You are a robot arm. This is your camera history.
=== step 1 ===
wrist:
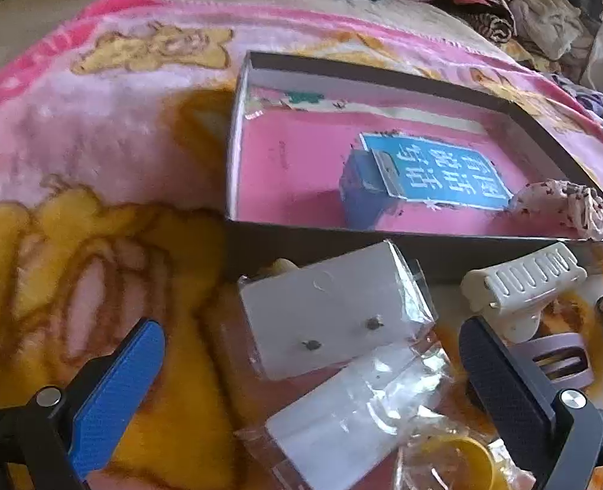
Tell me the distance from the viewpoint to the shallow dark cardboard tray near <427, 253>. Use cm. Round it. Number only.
16

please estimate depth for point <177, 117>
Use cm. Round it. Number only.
26

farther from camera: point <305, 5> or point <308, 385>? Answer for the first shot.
point <305, 5>

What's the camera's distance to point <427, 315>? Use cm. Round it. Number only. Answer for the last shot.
14

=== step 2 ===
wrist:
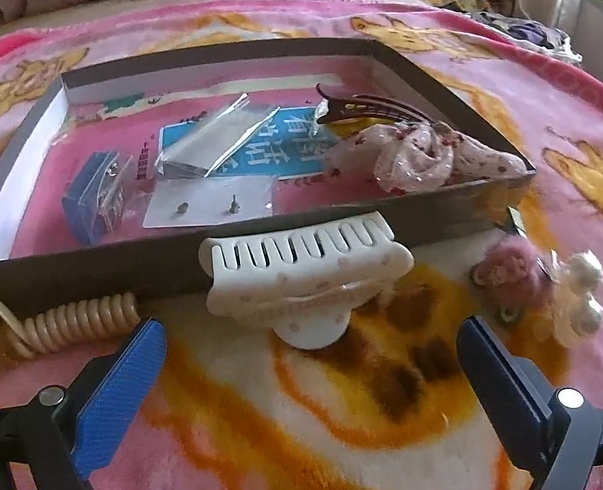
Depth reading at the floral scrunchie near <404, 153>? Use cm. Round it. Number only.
14

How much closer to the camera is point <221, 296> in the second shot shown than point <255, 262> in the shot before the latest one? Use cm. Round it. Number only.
4

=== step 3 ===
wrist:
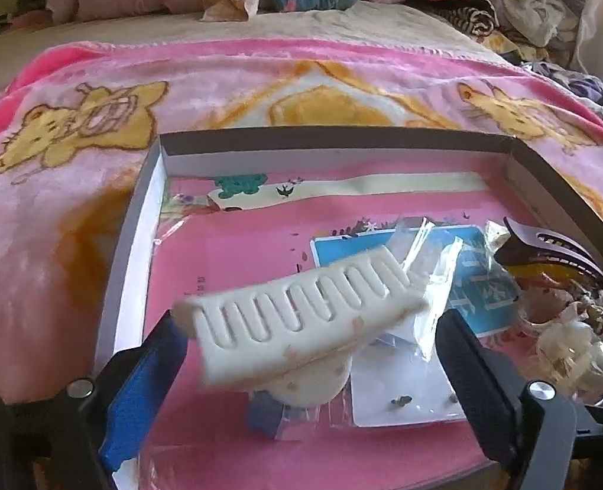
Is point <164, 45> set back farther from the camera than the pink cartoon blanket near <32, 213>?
Yes

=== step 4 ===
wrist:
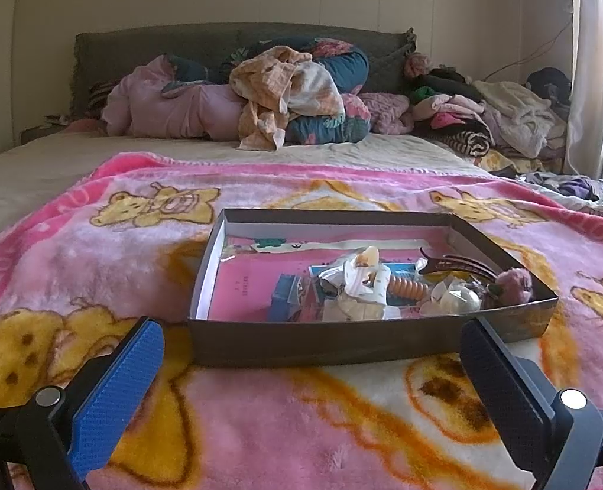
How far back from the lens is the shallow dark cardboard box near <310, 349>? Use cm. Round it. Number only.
24

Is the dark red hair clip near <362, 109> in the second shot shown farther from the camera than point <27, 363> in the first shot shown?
Yes

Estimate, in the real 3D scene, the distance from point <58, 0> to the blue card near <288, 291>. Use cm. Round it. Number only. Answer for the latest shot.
286

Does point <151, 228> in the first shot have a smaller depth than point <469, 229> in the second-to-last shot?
Yes

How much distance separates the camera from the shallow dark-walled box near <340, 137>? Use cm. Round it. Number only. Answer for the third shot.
26

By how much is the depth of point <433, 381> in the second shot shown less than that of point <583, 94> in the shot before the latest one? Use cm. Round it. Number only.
85

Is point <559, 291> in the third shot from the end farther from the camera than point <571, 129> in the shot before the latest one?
No

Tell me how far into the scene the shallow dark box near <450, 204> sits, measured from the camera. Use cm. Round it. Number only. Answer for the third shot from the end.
16

